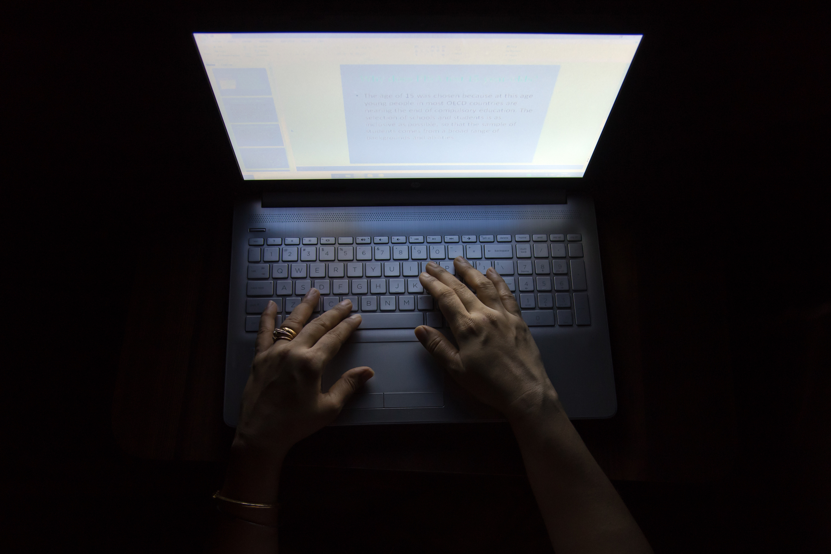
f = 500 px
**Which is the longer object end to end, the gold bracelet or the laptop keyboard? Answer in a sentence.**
my pick is the laptop keyboard

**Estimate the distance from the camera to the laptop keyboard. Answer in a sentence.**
The camera is 19.3 in from the laptop keyboard.

